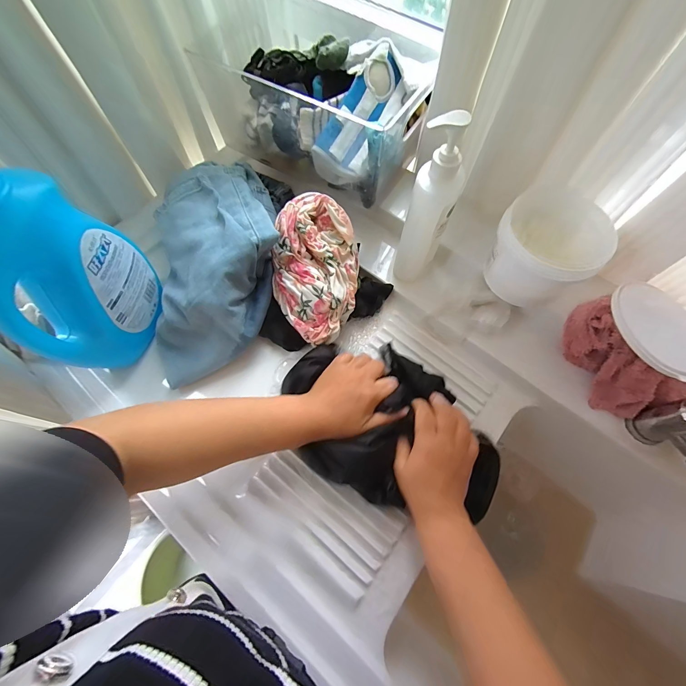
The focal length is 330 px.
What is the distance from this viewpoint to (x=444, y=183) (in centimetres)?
36.5

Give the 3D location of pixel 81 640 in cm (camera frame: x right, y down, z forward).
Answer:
(-15.9, 18.0, 19.8)

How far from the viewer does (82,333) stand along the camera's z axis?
1.309ft

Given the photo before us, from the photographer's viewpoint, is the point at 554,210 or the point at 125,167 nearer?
the point at 554,210

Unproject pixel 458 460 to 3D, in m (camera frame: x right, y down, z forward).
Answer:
(0.128, 0.130, 0.363)

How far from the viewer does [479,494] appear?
1.293 ft

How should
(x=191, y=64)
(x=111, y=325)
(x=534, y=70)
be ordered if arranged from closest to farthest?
(x=534, y=70)
(x=111, y=325)
(x=191, y=64)

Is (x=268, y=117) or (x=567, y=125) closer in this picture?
(x=567, y=125)

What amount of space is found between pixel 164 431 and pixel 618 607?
677 millimetres

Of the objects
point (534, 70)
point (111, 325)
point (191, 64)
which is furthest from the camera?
point (191, 64)

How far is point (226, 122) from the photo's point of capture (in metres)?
0.569

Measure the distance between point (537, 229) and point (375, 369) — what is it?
0.301 metres

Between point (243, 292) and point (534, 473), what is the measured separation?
0.565m

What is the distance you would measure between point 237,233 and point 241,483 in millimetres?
314

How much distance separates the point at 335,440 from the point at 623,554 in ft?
1.589

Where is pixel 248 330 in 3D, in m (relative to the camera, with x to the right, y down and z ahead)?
(-0.126, -0.017, 0.438)

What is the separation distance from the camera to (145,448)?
0.941 ft

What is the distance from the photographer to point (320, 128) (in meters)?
0.484

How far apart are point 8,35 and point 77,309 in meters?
0.287

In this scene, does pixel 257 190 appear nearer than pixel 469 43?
No

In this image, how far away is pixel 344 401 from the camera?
37.8 cm

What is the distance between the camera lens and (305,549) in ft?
1.265

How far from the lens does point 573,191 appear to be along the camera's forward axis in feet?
1.343
